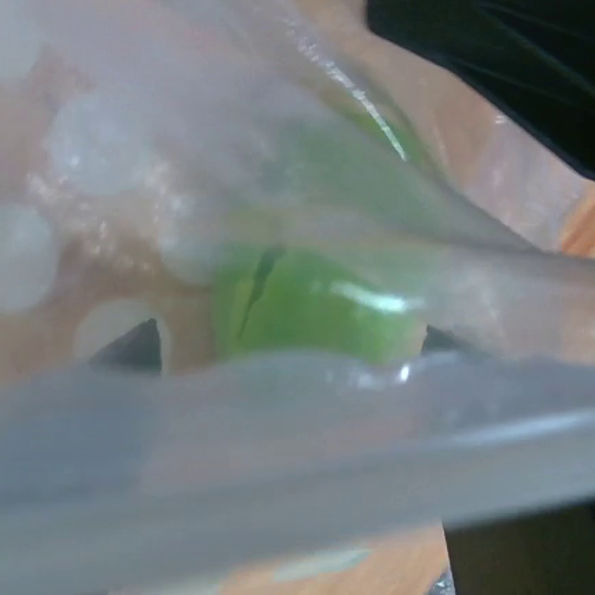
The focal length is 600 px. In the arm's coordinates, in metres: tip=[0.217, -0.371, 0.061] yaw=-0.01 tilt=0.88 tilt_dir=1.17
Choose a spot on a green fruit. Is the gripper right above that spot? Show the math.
Green fruit: at (309, 306)
Going straight down, the gripper lands at: (228, 309)
Gap right in the picture ≈ 0.025 m
Gap up in the picture ≈ 0.001 m
Picture right, in the arm's axes = (cos(yaw), sin(yaw)) = (cos(-0.01), sin(-0.01)) = (1.000, -0.010)
Picture up, in the arm's axes = (-sin(yaw), cos(yaw)) = (0.010, 1.000)
Move = gap right × picture right + gap up × picture up = 0.025 × (1.000, -0.010) + 0.001 × (0.010, 1.000) = (0.025, 0.001) m
Goal = tip + move = (0.217, -0.371) + (0.025, 0.001) = (0.242, -0.370) m
Length of the move = √(0.025² + 0.001²) = 0.025 m
Lined up (within 0.02 m)? 0.025 ≥ 0.02, so no
